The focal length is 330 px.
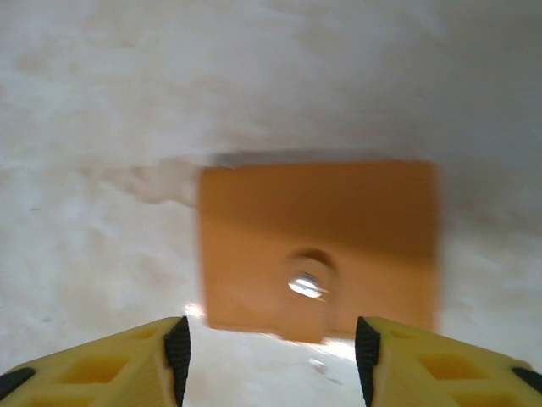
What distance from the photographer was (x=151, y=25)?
173 mm

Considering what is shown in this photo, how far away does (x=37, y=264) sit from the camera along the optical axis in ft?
0.694

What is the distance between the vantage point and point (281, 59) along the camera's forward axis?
15.6 cm

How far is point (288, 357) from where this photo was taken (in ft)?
0.552

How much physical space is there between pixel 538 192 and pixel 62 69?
9.77 inches

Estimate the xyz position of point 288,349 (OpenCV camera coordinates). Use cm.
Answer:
(0.9, 7.2, 16.8)

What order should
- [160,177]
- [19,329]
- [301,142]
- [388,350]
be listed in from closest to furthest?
1. [388,350]
2. [301,142]
3. [160,177]
4. [19,329]

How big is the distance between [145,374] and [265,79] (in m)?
0.135

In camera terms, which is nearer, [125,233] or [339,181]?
[339,181]

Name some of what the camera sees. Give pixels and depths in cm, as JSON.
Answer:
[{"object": "card holder", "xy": [318, 246], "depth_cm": 14.2}]

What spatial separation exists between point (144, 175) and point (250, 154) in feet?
0.206

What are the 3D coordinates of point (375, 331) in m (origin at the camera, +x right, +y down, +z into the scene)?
(0.025, 0.029, 0.078)

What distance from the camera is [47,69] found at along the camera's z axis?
19.5 centimetres

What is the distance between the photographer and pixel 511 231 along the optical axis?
5.33 inches

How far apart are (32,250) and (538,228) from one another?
27.3 centimetres

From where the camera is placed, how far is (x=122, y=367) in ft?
0.225

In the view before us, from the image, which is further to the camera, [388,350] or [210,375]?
[210,375]

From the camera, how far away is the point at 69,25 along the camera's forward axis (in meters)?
0.188
